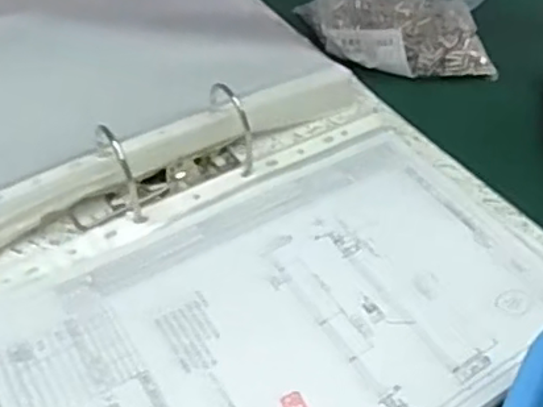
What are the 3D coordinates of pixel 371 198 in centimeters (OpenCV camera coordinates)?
(6.7, -0.3, 50.9)

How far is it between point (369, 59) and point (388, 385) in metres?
0.30

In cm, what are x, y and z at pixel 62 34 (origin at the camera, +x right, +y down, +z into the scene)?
(-16.8, -13.9, 64.9)

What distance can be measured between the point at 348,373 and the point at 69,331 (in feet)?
0.51

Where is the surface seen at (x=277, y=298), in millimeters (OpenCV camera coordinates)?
(5, 55, 462)

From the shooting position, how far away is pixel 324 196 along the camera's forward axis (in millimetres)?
513

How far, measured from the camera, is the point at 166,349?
1.451ft

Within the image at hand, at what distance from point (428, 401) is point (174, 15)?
418 millimetres

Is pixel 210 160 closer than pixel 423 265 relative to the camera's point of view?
No

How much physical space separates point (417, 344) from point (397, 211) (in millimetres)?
100

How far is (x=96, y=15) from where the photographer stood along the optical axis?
0.67 m

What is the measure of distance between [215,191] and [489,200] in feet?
0.61

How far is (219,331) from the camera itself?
1.475ft

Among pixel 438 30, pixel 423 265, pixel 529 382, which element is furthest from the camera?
pixel 438 30

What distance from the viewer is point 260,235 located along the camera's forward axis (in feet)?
1.62

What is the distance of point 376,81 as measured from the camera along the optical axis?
2.007 ft

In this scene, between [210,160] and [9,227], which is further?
[210,160]

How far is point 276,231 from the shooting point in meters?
0.50

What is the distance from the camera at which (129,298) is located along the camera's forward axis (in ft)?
1.53

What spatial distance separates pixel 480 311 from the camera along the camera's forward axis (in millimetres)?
442

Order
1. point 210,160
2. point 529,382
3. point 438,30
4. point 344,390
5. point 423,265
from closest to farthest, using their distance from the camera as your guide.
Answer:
point 529,382 < point 344,390 < point 423,265 < point 210,160 < point 438,30

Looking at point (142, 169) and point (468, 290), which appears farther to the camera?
point (142, 169)

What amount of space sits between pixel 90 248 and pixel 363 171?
181 millimetres
